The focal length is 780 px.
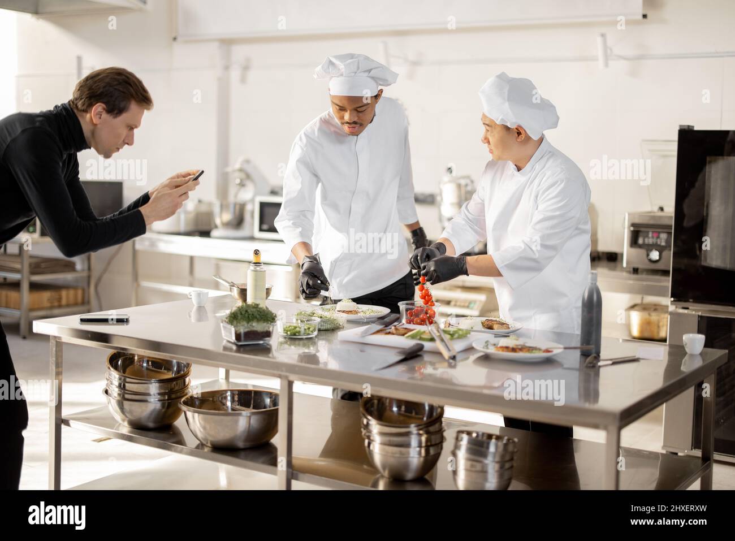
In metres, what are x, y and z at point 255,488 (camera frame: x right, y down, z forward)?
(-0.46, 0.89, 3.22)

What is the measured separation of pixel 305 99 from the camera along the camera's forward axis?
6484 millimetres

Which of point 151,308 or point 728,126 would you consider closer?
point 151,308

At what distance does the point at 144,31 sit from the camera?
7094mm

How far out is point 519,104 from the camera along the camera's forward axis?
288cm

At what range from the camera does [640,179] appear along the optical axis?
5215 mm

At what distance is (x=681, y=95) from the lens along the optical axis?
16.5 ft

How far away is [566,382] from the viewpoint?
2.10 meters

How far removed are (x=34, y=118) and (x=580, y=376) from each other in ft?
6.14

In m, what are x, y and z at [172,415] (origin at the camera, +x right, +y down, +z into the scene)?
(-0.70, 0.52, 2.82)

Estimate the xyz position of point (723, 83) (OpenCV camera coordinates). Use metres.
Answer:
(2.22, -1.17, 4.89)

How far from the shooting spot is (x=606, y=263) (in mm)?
5199

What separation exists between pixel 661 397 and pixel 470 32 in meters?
4.18

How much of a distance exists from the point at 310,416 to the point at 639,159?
10.6 ft

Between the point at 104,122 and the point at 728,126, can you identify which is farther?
the point at 728,126

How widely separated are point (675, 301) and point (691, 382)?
204 centimetres

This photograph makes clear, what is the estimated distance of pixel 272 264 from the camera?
6.07m

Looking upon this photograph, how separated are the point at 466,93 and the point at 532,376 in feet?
13.1

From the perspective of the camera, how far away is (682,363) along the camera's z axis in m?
2.38
